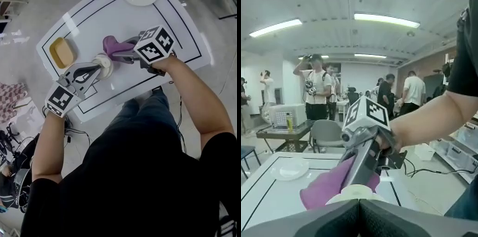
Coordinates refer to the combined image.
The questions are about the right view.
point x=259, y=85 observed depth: 447 cm
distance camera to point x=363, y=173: 16 cm
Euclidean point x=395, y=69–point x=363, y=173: 735 cm
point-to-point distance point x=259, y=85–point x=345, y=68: 439 cm
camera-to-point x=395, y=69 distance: 658 cm
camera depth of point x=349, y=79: 656 cm
